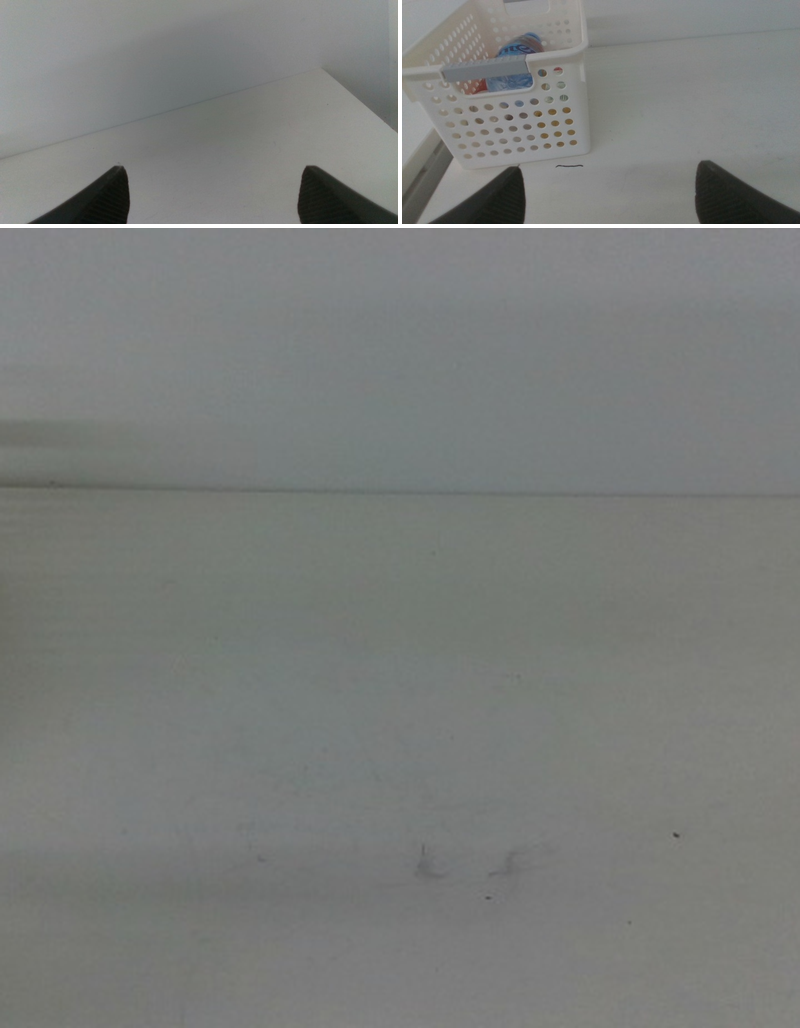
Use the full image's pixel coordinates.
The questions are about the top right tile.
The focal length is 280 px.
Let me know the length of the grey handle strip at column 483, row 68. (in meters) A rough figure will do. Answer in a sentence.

Tip to tip, the grey handle strip at column 483, row 68 measures about 0.08 meters.

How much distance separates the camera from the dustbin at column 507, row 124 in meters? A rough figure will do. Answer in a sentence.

The dustbin at column 507, row 124 lies at roughly 0.30 meters from the camera.

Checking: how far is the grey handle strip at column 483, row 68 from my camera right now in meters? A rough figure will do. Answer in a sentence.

Relative to the camera, the grey handle strip at column 483, row 68 sits at a depth of 0.24 meters.

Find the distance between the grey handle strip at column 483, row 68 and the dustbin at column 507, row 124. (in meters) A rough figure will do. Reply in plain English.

Straight-line distance, the grey handle strip at column 483, row 68 to the dustbin at column 507, row 124: 0.08 meters.

